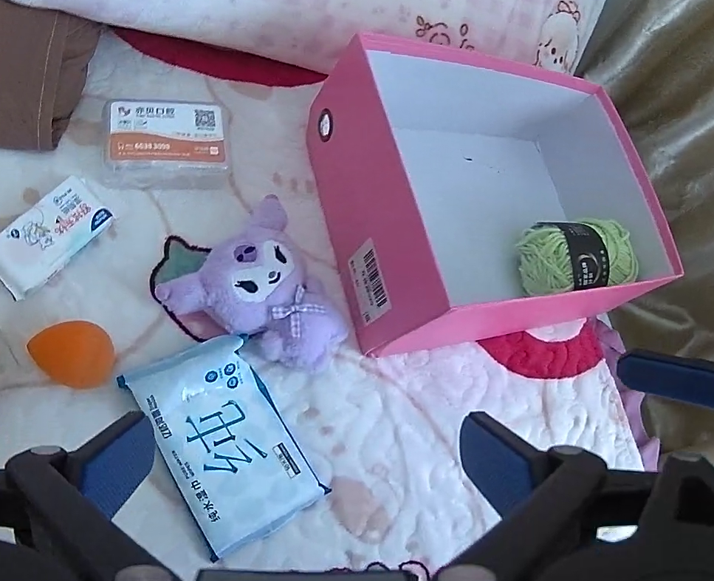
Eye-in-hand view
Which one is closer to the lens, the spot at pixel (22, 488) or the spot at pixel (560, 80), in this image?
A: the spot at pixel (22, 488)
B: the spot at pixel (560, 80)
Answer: A: the spot at pixel (22, 488)
